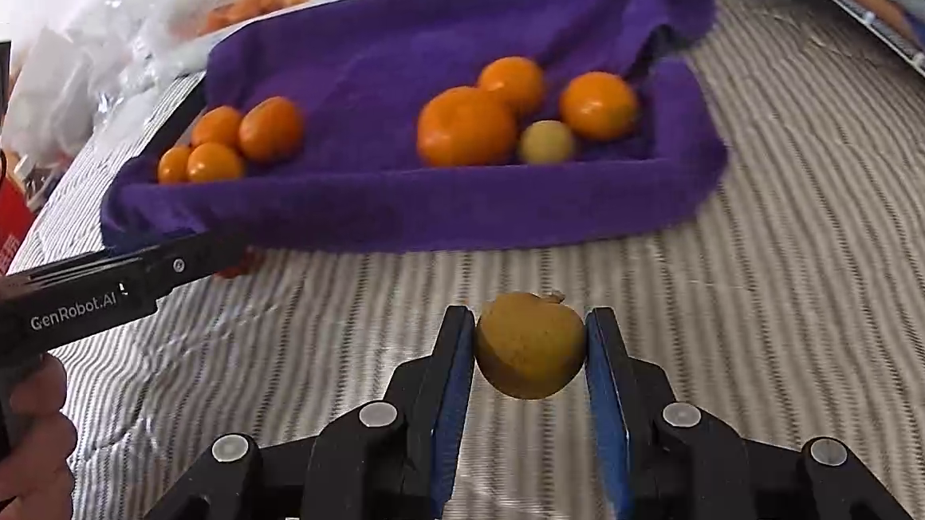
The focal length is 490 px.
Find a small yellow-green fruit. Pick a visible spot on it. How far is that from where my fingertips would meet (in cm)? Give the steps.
Where the fingertips would meet: pixel (532, 329), depth ≈ 12.9 cm
Small yellow-green fruit: pixel (530, 343), depth ≈ 10.9 cm
Forward = object depth - fingertip depth = 10.9 - 12.9 = -2.0 cm
Right of the fingertips ≈ -0.1 cm
Down from the fingertips ≈ -0.2 cm
Distance = √(forward² + right² + down²) = √((-2.0)² + (-0.1)² + (-0.2)²) = 2.0 cm
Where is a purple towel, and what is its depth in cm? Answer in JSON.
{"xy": [362, 62], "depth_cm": 32.9}
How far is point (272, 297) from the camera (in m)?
0.201
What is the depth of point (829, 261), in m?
0.170
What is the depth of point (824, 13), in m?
0.308
